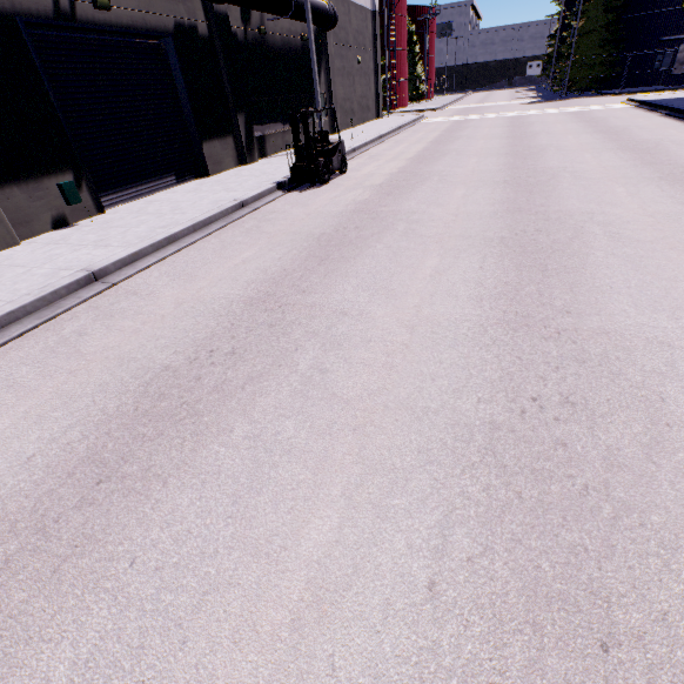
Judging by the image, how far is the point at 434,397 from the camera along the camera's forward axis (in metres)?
3.73

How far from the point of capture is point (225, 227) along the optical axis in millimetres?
9648

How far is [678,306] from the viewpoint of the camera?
4.62 metres

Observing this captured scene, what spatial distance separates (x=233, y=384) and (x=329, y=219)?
6296 mm

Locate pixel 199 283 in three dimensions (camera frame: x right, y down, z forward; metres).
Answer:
(-2.53, -1.04, 6.74)

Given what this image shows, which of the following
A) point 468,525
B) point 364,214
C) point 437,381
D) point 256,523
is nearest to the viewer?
point 468,525

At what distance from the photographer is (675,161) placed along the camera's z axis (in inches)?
428

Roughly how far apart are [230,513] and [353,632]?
4.02ft

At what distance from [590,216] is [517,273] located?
3.36m

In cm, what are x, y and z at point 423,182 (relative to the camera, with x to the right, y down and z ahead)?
(258, -502, 1173)

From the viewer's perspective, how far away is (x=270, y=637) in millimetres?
2222

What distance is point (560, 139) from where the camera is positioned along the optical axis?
16295 mm

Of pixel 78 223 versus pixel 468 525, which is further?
pixel 78 223

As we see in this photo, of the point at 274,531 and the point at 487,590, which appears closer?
the point at 487,590

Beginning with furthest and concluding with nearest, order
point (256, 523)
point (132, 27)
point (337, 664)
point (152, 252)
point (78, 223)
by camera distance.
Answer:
point (132, 27), point (78, 223), point (152, 252), point (256, 523), point (337, 664)

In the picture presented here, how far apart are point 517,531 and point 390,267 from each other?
4731 mm

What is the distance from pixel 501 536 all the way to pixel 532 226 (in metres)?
6.77

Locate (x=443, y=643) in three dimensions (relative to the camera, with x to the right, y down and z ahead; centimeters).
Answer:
(57, 168, 211)

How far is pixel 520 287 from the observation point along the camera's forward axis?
5.44 metres

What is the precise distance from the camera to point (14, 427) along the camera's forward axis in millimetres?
4021

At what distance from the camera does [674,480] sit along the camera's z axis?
2745 mm

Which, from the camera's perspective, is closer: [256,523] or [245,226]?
[256,523]

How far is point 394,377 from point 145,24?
47.2 ft
